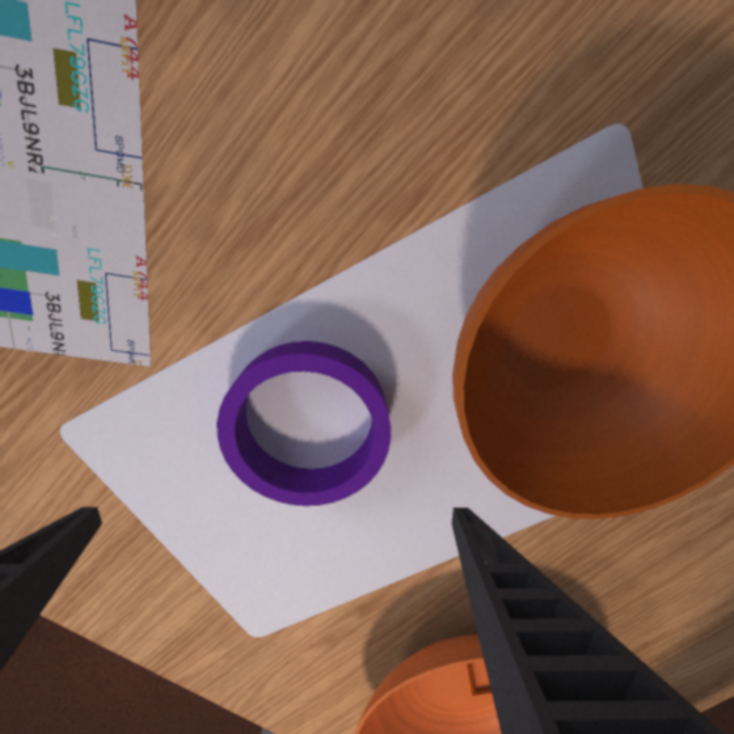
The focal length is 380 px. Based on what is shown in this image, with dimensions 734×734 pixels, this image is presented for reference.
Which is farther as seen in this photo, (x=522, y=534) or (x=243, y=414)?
(x=522, y=534)

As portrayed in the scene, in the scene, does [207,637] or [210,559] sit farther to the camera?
[207,637]

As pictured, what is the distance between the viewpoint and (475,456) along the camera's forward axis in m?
0.168

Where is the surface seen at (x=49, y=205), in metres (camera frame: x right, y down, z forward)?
(-0.155, -0.079, 0.184)

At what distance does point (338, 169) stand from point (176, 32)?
0.284 ft

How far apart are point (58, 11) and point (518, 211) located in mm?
222

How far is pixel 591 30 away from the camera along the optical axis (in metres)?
0.167

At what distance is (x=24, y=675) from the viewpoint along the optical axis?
1626mm

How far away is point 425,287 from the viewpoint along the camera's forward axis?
0.670 feet

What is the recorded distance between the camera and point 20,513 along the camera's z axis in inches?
9.69

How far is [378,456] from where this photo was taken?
0.212 meters

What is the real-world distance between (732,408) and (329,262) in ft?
0.688

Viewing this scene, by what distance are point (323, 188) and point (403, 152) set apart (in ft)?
0.138

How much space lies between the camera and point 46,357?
210mm

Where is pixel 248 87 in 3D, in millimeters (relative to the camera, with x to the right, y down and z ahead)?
(-54, -127, 170)

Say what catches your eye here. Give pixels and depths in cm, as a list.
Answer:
- hex key [473, 686]: 31.2 cm
- bowl [606, 357]: 21.7 cm

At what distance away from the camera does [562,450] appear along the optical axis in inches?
8.39

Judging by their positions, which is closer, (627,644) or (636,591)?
(636,591)
